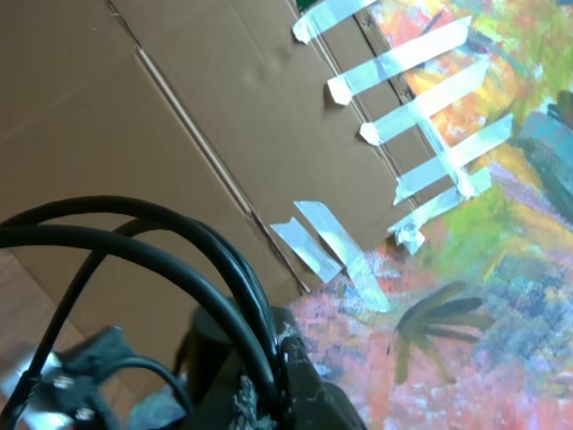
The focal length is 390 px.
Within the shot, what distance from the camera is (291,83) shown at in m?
0.77

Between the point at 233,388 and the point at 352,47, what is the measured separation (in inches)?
32.08

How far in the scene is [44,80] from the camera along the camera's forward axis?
27.66 inches

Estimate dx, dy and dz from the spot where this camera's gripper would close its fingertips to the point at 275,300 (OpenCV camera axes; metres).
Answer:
(-0.022, 0.151, 0.746)

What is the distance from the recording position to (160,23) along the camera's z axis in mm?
715

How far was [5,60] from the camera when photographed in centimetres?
68.8

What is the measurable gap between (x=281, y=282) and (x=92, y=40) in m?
0.60

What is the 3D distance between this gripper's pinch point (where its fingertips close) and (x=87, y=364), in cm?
13.3

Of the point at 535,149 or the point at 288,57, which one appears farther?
the point at 535,149

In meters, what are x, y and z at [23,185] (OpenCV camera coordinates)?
(-0.507, -0.056, 0.728)

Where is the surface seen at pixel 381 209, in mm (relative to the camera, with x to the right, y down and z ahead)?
(205, -11, 850)

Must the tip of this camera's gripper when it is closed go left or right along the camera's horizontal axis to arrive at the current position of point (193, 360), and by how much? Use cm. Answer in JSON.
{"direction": "left", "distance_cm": 5.0}

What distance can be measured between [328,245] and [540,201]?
1.683 feet

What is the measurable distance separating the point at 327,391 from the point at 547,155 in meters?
1.03

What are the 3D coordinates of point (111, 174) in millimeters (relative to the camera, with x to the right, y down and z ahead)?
(-343, -78, 749)

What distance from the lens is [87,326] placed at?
79.3 centimetres

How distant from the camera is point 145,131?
2.438 ft

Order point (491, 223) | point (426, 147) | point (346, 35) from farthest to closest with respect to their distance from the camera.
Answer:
1. point (491, 223)
2. point (426, 147)
3. point (346, 35)

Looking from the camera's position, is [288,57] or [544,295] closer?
[288,57]

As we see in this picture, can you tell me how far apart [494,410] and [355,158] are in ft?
2.44

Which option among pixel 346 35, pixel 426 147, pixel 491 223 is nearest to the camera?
pixel 346 35

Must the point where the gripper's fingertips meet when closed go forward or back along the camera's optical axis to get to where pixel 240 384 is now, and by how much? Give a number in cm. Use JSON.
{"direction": "back", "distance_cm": 2.3}

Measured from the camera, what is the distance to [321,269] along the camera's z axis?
0.84 meters

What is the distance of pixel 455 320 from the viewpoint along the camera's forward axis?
0.94 meters

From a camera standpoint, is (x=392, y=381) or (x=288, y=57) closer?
(x=288, y=57)

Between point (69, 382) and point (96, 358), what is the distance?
0.048ft

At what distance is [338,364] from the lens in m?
0.92
